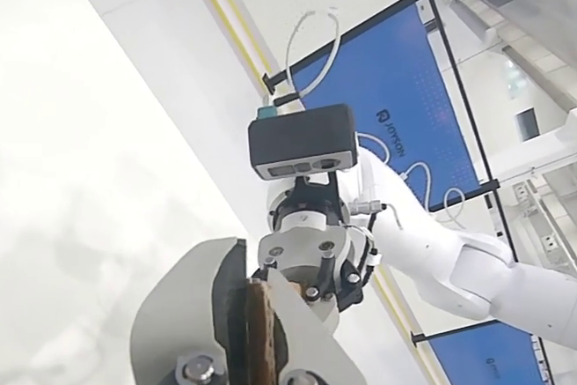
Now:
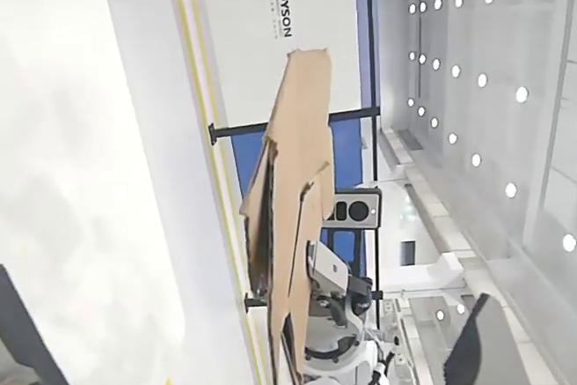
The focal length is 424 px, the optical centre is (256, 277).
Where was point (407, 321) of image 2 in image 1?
[548, 200]
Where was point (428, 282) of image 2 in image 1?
[561, 149]
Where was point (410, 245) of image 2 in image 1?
[528, 115]
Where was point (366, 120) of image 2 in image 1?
[422, 2]
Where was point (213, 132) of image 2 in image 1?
[268, 82]
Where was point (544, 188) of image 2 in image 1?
out of view
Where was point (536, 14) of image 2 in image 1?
out of view
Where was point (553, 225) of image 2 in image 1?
out of view
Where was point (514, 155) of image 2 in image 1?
out of view
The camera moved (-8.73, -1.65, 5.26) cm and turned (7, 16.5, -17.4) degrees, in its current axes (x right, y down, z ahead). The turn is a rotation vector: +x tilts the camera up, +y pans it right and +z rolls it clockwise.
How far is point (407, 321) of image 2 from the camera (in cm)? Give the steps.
Same point in image 1: (548, 200)
Lens distortion: too large to triangulate
Estimated depth ≈ 624.5 cm
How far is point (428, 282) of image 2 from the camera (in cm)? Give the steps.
Same point in image 1: (561, 149)
Lens distortion: too large to triangulate
Estimated depth ≈ 609.8 cm
